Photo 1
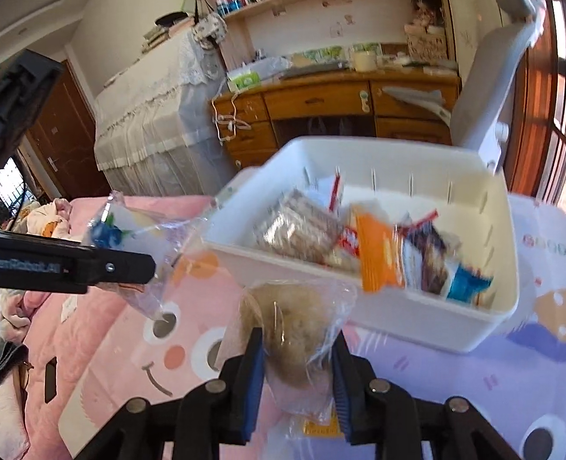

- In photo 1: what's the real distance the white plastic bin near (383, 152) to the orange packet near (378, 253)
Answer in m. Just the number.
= 0.241
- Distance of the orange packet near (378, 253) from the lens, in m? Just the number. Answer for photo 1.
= 0.173
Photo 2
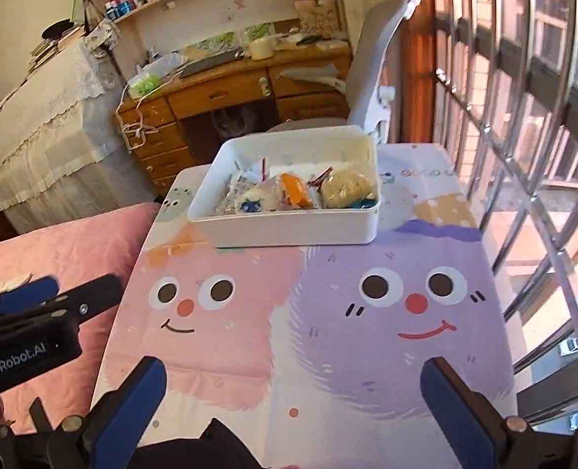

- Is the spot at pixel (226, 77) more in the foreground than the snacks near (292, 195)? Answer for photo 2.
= no
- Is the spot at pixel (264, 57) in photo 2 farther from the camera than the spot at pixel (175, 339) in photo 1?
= yes
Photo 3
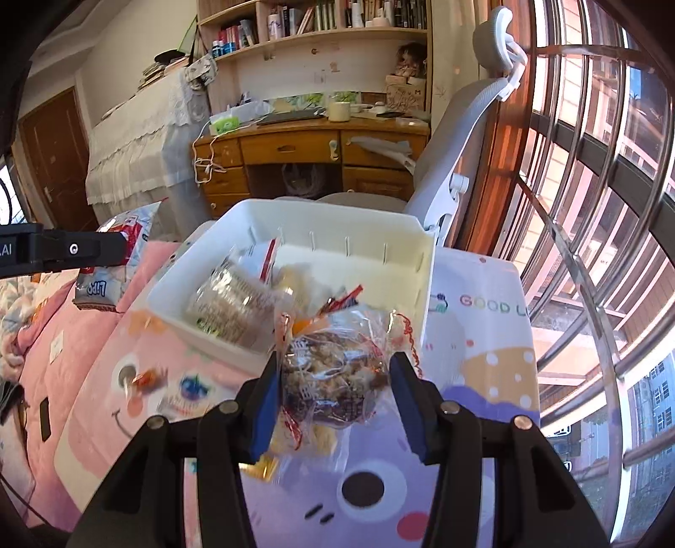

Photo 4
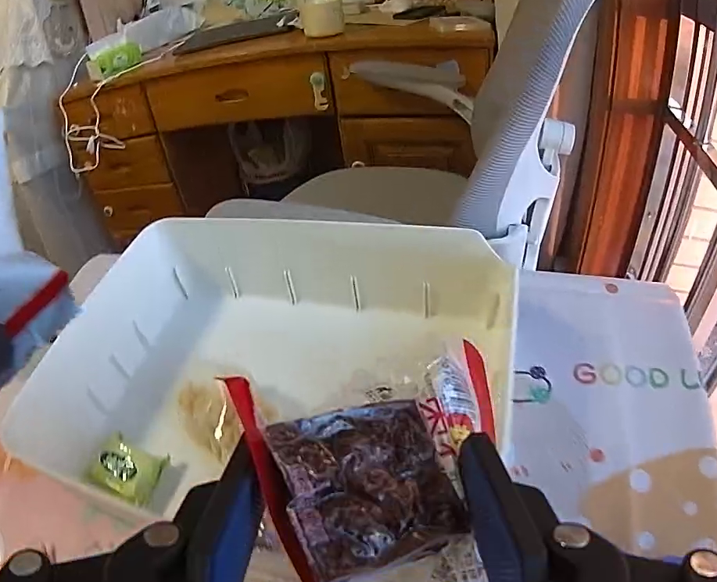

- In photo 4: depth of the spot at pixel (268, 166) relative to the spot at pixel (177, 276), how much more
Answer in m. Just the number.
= 1.075
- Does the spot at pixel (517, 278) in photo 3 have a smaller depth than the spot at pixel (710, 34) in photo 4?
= yes
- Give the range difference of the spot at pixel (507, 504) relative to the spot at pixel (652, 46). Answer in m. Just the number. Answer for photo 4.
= -0.446
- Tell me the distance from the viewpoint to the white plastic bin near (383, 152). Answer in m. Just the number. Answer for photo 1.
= 0.360
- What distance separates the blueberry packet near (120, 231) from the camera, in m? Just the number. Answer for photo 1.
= 0.148
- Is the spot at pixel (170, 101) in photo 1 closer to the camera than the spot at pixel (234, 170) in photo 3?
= no
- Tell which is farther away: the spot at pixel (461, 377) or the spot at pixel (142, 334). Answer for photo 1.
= spot at pixel (142, 334)
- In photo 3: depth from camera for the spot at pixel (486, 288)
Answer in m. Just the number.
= 0.349
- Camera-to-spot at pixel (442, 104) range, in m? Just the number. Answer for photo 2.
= 0.856
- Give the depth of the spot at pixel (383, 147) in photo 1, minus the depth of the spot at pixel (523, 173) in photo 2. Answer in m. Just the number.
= -0.079
